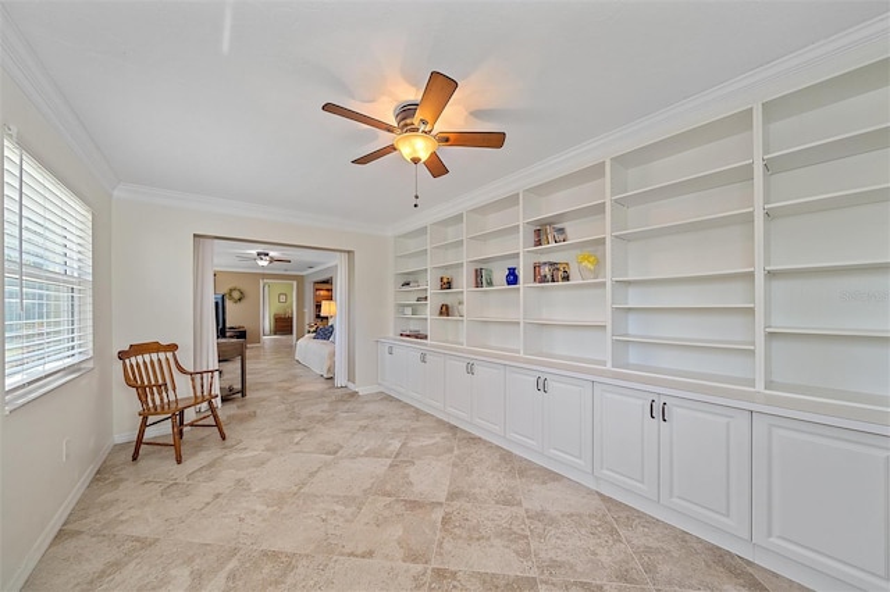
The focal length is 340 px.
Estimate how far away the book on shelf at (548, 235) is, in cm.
301.4
